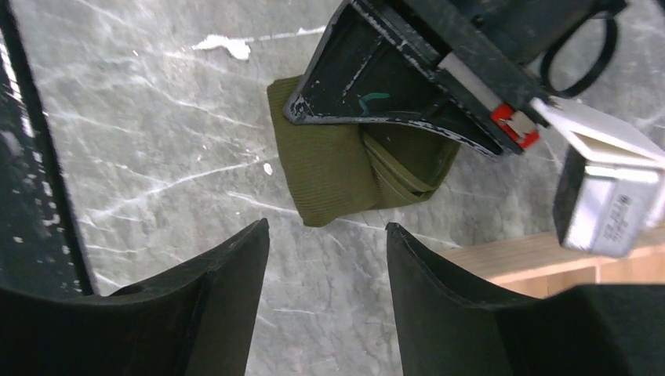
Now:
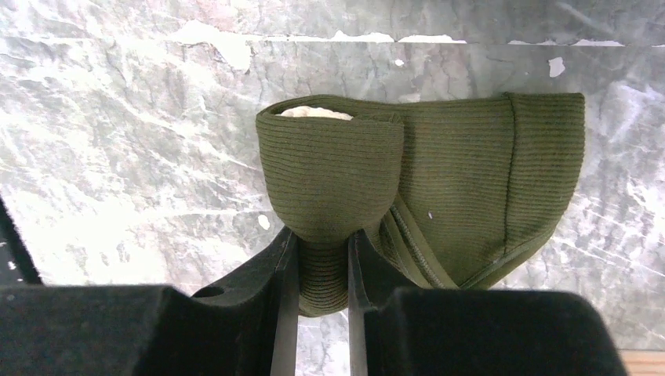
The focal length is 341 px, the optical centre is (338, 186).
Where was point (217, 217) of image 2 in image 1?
[233, 171]
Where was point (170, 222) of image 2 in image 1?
[198, 183]
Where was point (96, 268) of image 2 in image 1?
[137, 238]
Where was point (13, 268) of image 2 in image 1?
[65, 250]
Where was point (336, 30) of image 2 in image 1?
[299, 28]
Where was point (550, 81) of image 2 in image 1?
hidden
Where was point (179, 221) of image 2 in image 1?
[204, 180]
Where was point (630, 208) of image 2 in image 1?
hidden
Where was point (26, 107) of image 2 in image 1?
[96, 109]
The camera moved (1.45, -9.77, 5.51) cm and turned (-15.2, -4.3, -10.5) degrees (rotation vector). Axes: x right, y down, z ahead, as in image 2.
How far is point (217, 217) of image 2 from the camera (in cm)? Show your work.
In image 1: (233, 171)
Lens distortion: small
With the camera's turn undone = (233, 171) rotated by (15.2, 4.3, 10.5) degrees = (269, 61)
Disparity in y = 61 - 217 = -156 px
Pixels from centre = 61 - 186 = -125 px
Depth = (focal length × move down - pixels from centre × move ahead) / disparity = (341 × (-9.77) - (-125) × 5.51) / (-156) = (-3331.57 - (-688.75)) / (-156) = -2642.82 / (-156) = 16.9 cm
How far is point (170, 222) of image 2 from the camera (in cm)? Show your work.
In image 1: (198, 183)
Lens distortion: small
With the camera's turn undone = (198, 183) rotated by (15.2, 4.3, 10.5) degrees = (232, 68)
Disparity in y = 68 - 222 = -154 px
Pixels from centre = 68 - 186 = -118 px
Depth = (focal length × move down - pixels from centre × move ahead) / disparity = (341 × (-9.77) - (-118) × 5.51) / (-154) = (-3331.57 - (-650.18)) / (-154) = -2681.39 / (-154) = 17.4 cm
